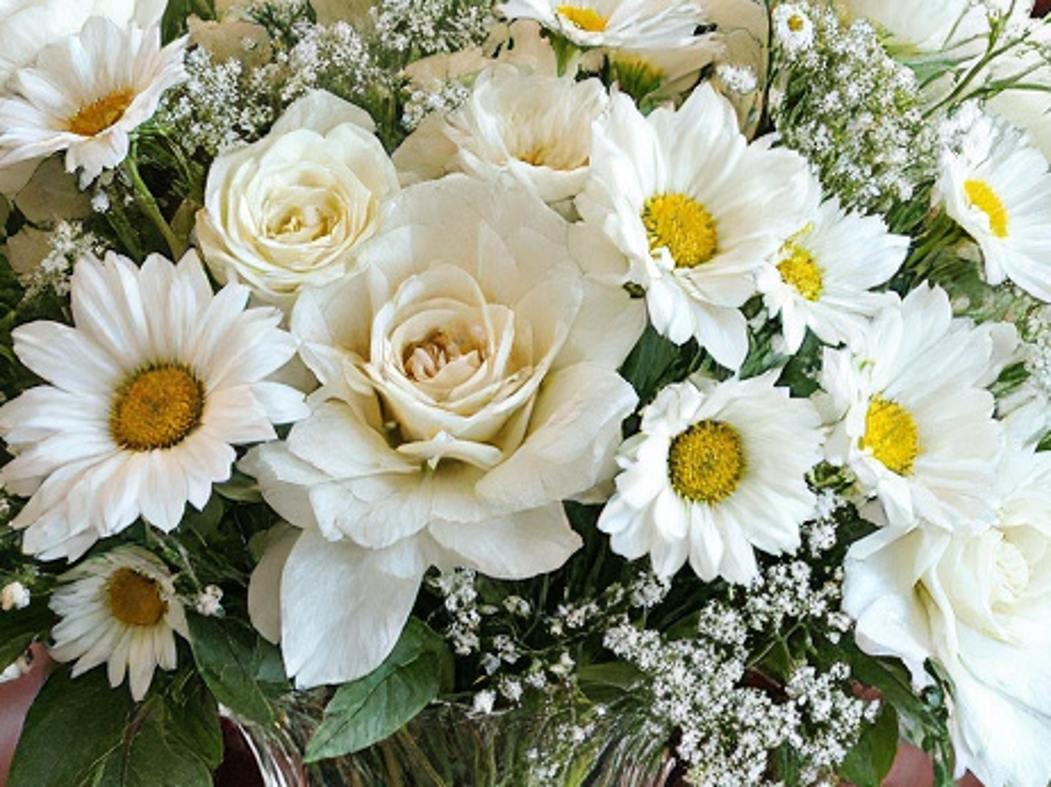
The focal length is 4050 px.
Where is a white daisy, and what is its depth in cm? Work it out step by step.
Location: (139, 401)
Opposite edges: (21, 540), (244, 290)
Size in pixels = √((244 − 21)² + (540 − 290)²) = 335 px
Actual size ≈ 8.3 cm
Depth = focal length × actual size / size in pixels = 4050 × 8.3 / 335 = 100.3 cm
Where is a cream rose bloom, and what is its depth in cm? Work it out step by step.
Location: (440, 419)
Opposite edges: (299, 681), (551, 210)
Size in pixels = √((551 − 299)² + (681 − 210)²) = 534 px
Actual size ≈ 13.4 cm
Depth = focal length × actual size / size in pixels = 4050 × 13.4 / 534 = 101.6 cm
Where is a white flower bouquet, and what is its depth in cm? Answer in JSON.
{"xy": [492, 262], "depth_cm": 102.8}
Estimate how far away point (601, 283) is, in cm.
102.5
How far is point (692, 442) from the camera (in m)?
1.012
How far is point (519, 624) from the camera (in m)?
1.075
